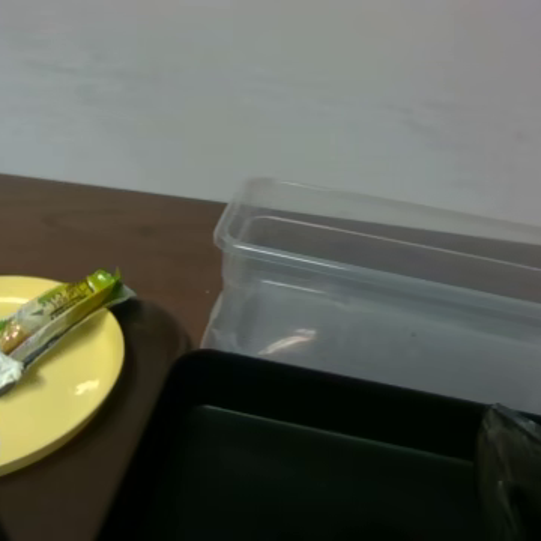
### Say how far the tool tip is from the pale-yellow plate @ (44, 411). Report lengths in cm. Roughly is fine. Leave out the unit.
24

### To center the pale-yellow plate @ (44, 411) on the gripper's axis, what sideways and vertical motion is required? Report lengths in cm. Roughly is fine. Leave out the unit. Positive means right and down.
-11, 13

